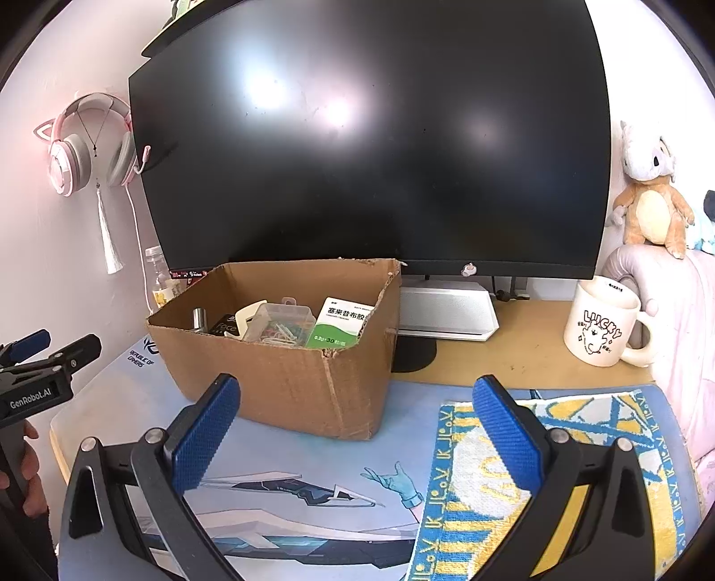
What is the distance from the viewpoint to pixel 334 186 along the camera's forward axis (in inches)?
10.42

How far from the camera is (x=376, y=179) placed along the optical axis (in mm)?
253

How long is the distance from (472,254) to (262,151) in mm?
252

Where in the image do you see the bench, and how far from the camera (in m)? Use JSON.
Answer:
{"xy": [527, 344], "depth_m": 0.300}

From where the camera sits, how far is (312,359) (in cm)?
16.0

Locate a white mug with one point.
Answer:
(603,324)

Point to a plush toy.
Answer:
(648, 192)

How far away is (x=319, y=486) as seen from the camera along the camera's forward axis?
6.84 inches

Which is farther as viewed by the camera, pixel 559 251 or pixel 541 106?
pixel 559 251

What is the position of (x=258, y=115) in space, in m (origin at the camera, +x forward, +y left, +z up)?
(0.234, 0.105, 0.193)

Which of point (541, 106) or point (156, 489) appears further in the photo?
point (541, 106)

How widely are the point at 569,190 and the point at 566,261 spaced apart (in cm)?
8.3

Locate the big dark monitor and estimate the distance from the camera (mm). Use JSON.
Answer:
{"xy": [371, 134], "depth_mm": 229}

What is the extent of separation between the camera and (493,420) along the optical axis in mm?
83

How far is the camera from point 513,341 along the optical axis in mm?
311

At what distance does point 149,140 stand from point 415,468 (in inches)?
19.78

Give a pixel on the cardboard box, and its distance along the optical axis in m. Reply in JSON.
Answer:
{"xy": [287, 357], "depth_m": 0.166}

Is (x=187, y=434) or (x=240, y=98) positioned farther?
(x=240, y=98)

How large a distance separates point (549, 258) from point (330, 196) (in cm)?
25.1

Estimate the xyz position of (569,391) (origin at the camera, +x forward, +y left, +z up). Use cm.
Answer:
(21.4, -22.6, -10.0)

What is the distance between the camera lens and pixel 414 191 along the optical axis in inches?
9.88

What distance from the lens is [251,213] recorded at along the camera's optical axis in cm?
30.0
